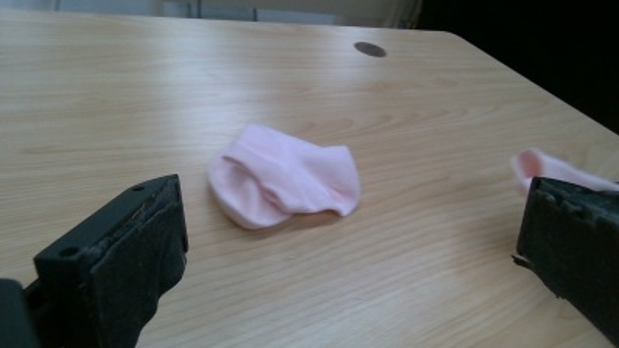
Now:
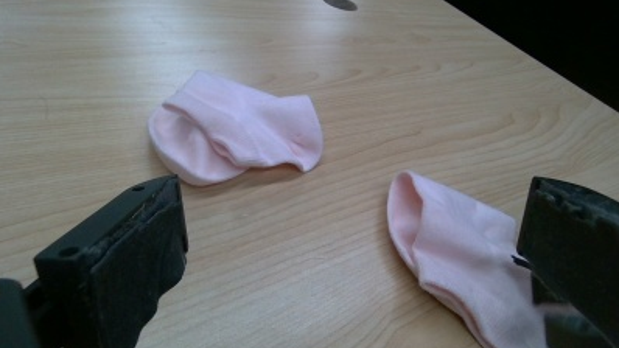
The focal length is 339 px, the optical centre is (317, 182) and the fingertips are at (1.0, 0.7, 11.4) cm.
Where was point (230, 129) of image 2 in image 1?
[279, 178]
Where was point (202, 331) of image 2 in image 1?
out of view
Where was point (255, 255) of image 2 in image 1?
[302, 294]
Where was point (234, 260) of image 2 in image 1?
[283, 298]
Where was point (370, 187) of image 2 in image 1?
[403, 231]
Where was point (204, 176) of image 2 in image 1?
[256, 221]
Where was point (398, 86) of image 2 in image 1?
[427, 131]
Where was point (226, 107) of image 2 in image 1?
[274, 158]
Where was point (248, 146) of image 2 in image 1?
[294, 194]
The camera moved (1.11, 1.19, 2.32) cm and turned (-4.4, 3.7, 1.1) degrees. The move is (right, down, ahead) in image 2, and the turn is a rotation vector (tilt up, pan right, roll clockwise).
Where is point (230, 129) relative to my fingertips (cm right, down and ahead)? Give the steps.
In image 1: (279, 178)
Lens distortion: small
Corrected for the turn = (279, 178) rotated by (4.4, -3.7, -1.1) degrees = (256, 153)
Shift in x = 256 - 230 = 26 px
Pixels from centre = 256 - 317 = -61 px
Depth = (focal length × move right - pixels from centre × move ahead) / shift = (339 × 1.11 - (-61) × 2.32) / 26 = (376.29 - (-141.52)) / 26 = 517.81 / 26 = 19.9 cm
Right of the camera = (x - centre x) × depth / focal length = (230 - 317) × 19.9 / 339 = -5.1 cm
Down from the camera = (y - centre y) × depth / focal length = (129 - 182) × 19.9 / 339 = -3.1 cm
From the fingertips = (right, down, depth) - fingertips = (-5.1, -3.1, 19.9) - (1.0, 0.7, 11.4) = (-6.1, -3.8, 8.5) cm
Is that point where the fingertips would close? no
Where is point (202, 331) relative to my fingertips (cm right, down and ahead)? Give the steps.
In image 1: out of view, so can't triangulate
Depth ≈ 13.7 cm
Right of the camera = (x - centre x) × depth / focal length = (202 - 317) × 13.7 / 339 = -4.6 cm
Down from the camera = (y - centre y) × depth / focal length = (331 - 182) × 13.7 / 339 = 6.0 cm
From the fingertips = (right, down, depth) - fingertips = (-4.6, 6.0, 13.7) - (1.0, 0.7, 11.4) = (-5.6, 5.3, 2.3) cm
Is that point where the fingertips would close? no
